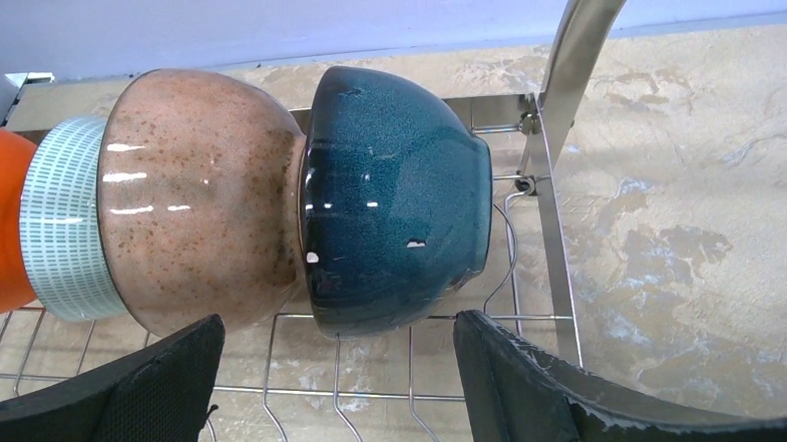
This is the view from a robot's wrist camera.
Question: Does the TCP fall short of the tan speckled bowl at x=204, y=140 after 0.1 m along its heading?
Answer: Nope

Question: right of the claw: the tan speckled bowl at x=204, y=140?
Answer: Nope

Question: tool tip to the white scalloped bowl at x=59, y=223, distance please
Report lengths in m. Just the number.
Answer: 0.140

Question: Sideways distance, fingertips to the teal bowl at x=395, y=170 in m? Just the number. Use signs: + is left.
Answer: -0.017

Question: Distance of the teal bowl at x=395, y=170 from the lens in m? Just the number.
Answer: 0.149

